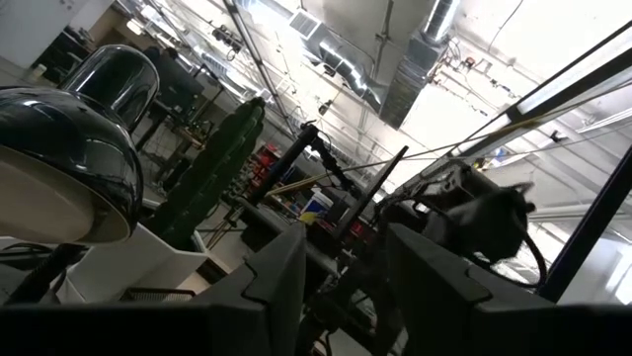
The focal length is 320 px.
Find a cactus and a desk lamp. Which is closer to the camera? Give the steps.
Cactus: pixel (181, 213), depth: about 43.3 cm
Desk lamp: pixel (71, 176), depth: about 17.5 cm
Depths: 17.5 < 43.3
Answer: desk lamp
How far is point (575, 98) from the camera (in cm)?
159.5
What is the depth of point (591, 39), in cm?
214.1
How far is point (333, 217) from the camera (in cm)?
158.8
